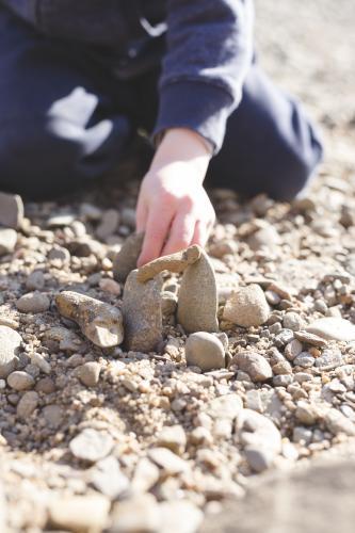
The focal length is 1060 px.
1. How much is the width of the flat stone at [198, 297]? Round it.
about 3 centimeters
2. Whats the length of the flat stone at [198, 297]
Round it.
about 7 centimeters
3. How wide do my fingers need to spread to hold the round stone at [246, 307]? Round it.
about 4 centimeters
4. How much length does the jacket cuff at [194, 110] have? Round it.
about 7 centimeters
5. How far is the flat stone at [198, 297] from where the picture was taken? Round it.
about 92 centimeters
